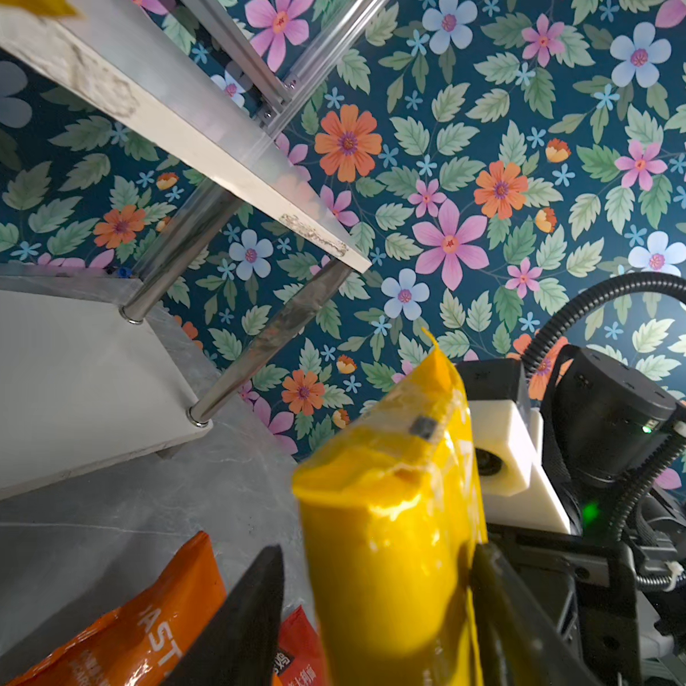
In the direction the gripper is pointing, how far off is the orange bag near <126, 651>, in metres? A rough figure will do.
~0.09 metres
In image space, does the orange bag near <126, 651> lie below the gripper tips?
yes
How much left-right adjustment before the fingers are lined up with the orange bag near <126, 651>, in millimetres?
left 189 millimetres
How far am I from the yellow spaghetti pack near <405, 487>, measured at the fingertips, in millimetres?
~42 millimetres
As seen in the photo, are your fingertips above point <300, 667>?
yes
